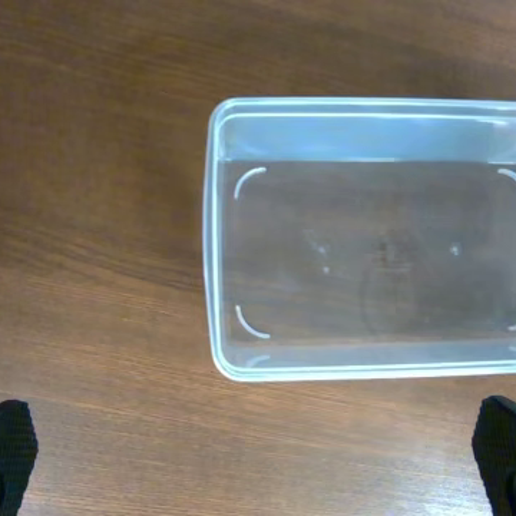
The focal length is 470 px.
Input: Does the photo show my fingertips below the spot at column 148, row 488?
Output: no
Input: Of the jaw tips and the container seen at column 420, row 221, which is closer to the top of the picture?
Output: the container seen at column 420, row 221
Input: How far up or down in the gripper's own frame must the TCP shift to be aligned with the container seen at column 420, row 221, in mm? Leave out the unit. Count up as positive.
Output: -82
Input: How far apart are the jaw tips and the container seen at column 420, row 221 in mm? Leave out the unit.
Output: 362
